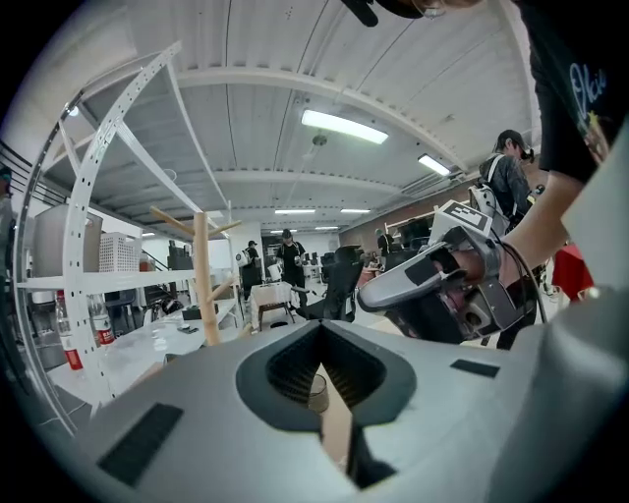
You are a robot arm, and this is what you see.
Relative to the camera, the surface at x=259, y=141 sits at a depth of 1.93 meters.
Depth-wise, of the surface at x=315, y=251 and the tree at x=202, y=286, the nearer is the tree at x=202, y=286.
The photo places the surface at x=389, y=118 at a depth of 1.45 meters.
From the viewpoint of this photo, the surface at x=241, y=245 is 4.63 meters away.
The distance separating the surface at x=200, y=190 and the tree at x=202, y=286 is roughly 1.63 meters.
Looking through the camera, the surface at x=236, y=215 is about 4.32 meters away.
